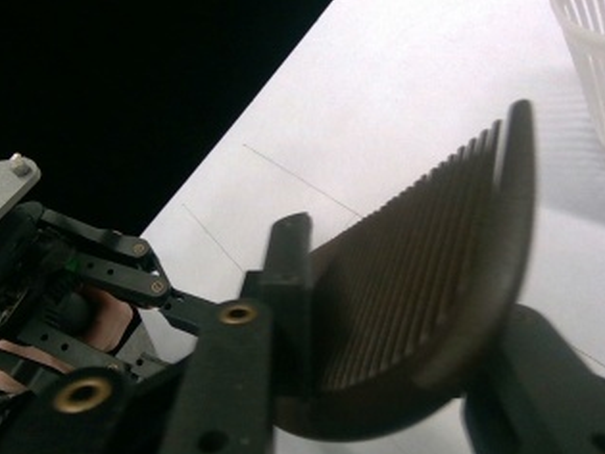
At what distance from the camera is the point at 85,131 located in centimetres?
97.9

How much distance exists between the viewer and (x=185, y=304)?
0.619 feet

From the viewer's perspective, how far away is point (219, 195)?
441mm

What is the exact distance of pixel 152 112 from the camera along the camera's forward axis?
1.041 m

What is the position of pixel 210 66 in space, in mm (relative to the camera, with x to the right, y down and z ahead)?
(-235, -411, 1072)

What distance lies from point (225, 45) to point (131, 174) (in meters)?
0.409

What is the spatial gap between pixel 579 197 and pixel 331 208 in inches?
6.61

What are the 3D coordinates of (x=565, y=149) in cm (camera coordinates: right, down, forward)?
(15.2, -4.5, 23.6)

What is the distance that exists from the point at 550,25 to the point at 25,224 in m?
0.342

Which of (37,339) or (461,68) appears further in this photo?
(461,68)

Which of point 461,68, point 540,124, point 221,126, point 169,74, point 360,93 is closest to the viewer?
point 540,124

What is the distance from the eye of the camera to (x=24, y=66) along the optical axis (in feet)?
2.832

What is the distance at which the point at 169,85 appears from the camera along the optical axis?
1.037m

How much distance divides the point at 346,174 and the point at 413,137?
0.060 meters

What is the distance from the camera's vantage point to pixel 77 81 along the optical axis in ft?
3.040

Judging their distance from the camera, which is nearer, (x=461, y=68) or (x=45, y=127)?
(x=461, y=68)

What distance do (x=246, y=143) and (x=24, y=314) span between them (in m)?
0.313

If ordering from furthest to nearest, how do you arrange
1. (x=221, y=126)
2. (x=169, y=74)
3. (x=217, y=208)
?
(x=221, y=126)
(x=169, y=74)
(x=217, y=208)

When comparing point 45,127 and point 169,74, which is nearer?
point 45,127

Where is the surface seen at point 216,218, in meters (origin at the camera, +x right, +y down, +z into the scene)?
(-0.087, -0.009, 0.425)

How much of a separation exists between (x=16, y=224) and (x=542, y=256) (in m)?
0.255

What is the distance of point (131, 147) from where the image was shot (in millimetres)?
1052

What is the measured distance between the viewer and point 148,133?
1061 millimetres
